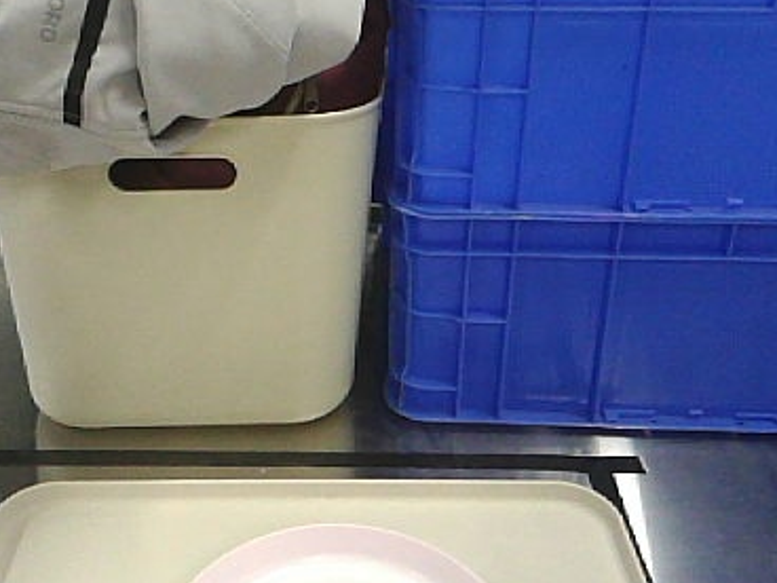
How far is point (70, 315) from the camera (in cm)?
66.7
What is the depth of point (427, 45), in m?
0.614
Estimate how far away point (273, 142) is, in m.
0.619
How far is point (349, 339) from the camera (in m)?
0.703
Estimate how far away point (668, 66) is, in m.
0.613
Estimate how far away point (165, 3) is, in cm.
50.0
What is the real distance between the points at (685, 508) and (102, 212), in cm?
40.8
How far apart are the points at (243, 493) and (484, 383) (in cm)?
18.1
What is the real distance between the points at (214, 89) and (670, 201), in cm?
29.9
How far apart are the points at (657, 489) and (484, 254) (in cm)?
18.6
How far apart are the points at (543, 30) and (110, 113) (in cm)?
25.9
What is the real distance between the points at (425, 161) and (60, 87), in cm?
23.9
